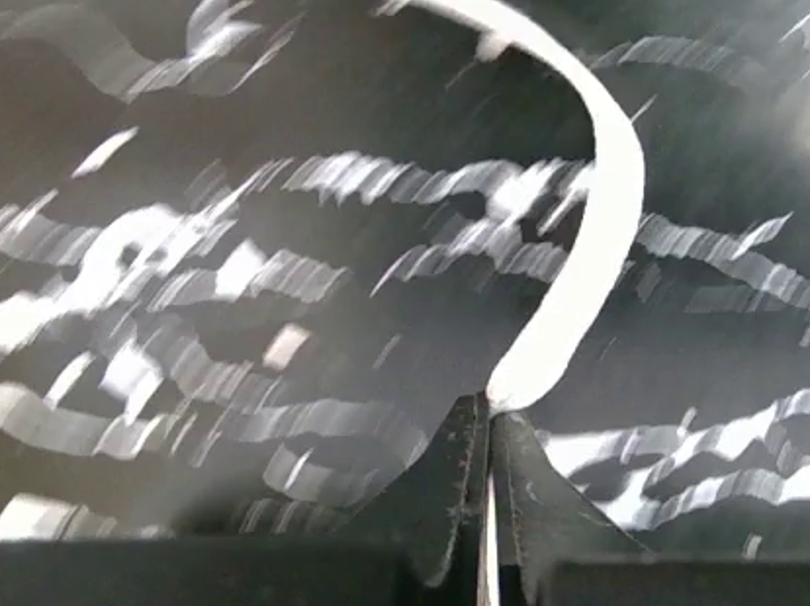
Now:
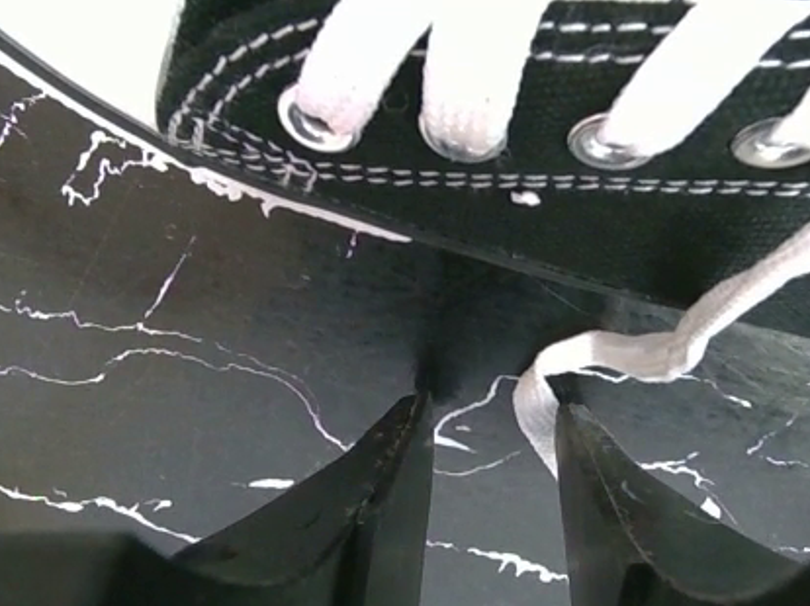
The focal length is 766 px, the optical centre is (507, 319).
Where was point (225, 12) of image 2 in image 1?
out of view
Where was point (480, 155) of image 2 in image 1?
out of view
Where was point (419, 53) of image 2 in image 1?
out of view
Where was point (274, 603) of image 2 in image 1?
on the gripper
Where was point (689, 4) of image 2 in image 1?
out of view
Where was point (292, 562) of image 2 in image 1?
on the gripper
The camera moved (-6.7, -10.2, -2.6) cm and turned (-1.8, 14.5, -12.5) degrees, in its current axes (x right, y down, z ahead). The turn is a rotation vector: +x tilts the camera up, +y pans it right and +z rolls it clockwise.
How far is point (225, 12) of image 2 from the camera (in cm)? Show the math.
In image 1: out of view, so can't triangulate
Depth by eye ≈ 8.2 cm
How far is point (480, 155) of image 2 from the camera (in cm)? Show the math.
In image 1: out of view, so can't triangulate
Depth by eye ≈ 8.4 cm
